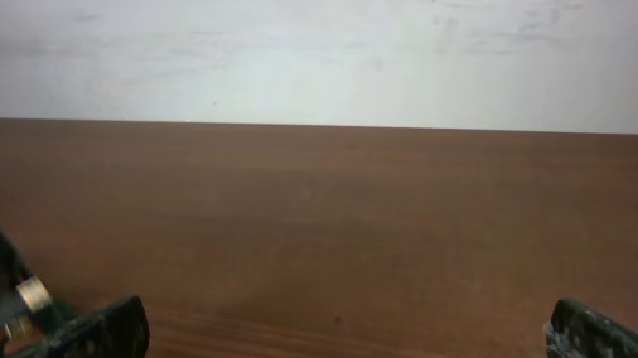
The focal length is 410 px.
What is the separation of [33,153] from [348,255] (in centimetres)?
54.3

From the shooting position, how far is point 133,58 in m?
0.674

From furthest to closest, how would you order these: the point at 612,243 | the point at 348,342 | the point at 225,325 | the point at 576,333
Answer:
the point at 612,243 → the point at 225,325 → the point at 348,342 → the point at 576,333

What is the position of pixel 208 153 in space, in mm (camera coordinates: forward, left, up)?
(600, 157, 37)

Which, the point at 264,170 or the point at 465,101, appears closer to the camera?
the point at 264,170

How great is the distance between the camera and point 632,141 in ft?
1.734

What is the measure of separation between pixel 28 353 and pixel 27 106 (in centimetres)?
86.5

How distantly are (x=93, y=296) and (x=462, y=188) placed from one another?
0.382m

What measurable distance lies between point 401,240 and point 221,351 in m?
0.188

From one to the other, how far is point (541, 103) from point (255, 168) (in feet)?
1.336

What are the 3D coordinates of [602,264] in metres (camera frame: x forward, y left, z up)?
(0.339, -0.248, -0.075)

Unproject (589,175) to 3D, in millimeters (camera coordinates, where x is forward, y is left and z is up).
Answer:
(465, -324, 4)

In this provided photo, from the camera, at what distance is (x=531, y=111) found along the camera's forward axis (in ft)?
1.840

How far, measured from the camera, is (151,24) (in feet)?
2.092

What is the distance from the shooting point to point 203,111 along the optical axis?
2.262 ft

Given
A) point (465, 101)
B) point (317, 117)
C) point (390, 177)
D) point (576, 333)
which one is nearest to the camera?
point (576, 333)

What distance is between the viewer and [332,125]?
2.124 ft

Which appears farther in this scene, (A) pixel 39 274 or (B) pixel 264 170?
(B) pixel 264 170

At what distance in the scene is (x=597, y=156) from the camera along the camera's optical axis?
1.647 ft

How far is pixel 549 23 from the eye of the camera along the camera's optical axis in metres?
0.503

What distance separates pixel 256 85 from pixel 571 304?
0.605 metres

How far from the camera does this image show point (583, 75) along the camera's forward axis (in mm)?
522
